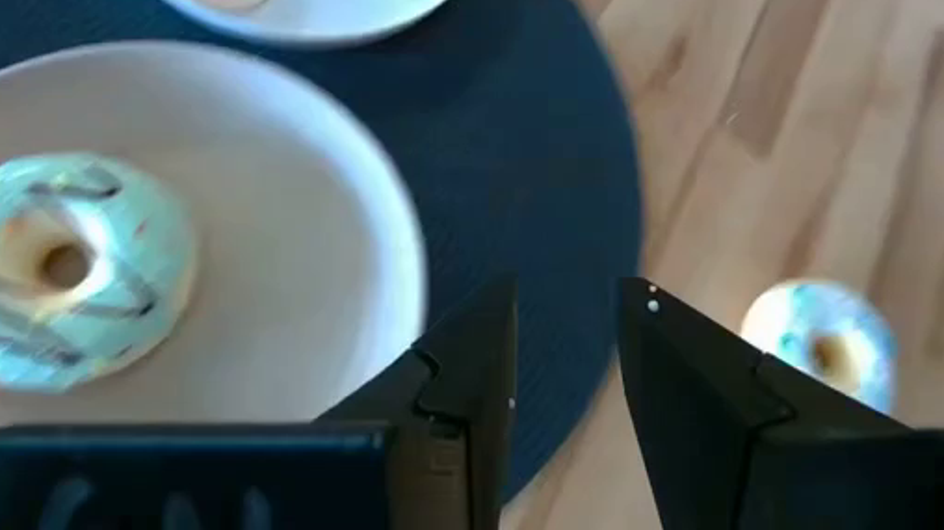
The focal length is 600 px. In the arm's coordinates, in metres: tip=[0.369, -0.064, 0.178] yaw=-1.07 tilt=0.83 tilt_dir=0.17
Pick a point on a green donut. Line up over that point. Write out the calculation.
Green donut: at (56, 263)
Going straight down, the gripper lands at: (415, 401)
Gap right in the image ≈ -0.135 m
Gap up in the image ≈ 0.039 m
Image right, in the arm's axes = (cos(yaw), sin(yaw)) = (cos(-1.07), sin(-1.07)) = (0.480, -0.877)
Image up, in the arm's axes = (-sin(yaw), cos(yaw)) = (0.877, 0.480)
Move = gap right · image right + gap up · image up = -0.135 · (0.480, -0.877) + 0.039 · (0.877, 0.480) = (-0.031, 0.137) m
Goal = tip + move = (0.369, -0.064) + (-0.031, 0.137) = (0.338, 0.073) m
Distance to move = √((-0.031)² + 0.137²) = 0.140 m
Lined up to begin with (within 0.02 m)? 0.140 ≥ 0.02, so no
